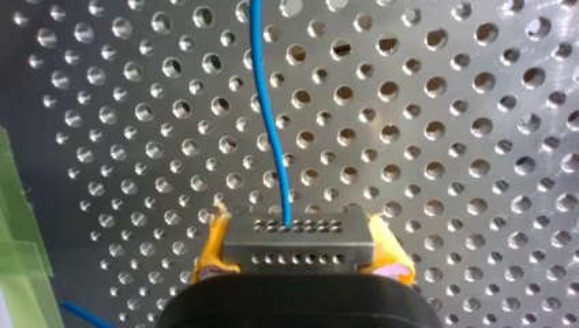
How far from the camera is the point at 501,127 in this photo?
18.6 cm

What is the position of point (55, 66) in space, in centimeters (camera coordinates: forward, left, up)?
(20.3, 11.6, 5.4)

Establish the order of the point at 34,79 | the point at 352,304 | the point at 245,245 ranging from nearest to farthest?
the point at 352,304 < the point at 245,245 < the point at 34,79

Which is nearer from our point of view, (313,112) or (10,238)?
(313,112)

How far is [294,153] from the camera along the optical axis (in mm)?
204

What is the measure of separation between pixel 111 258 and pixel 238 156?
0.11 m

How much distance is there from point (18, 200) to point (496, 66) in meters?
0.26

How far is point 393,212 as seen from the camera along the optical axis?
0.694 ft

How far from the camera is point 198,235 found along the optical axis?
0.23 m

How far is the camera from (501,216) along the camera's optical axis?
202 mm

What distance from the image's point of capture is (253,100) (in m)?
0.20

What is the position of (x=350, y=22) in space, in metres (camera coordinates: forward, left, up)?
(0.177, -0.025, 0.066)

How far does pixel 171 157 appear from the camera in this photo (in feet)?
0.70

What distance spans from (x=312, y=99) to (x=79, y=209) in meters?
0.15

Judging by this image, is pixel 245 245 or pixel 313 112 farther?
pixel 313 112

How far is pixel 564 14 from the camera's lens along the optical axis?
0.17 metres

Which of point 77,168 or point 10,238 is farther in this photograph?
point 10,238

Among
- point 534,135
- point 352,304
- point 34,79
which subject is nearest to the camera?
point 352,304

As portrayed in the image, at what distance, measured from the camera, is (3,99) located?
215 mm

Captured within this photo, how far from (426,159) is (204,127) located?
11.0 cm

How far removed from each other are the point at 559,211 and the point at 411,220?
6.8 cm

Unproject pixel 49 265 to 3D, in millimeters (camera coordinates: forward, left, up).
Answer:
(256, 150, -56)
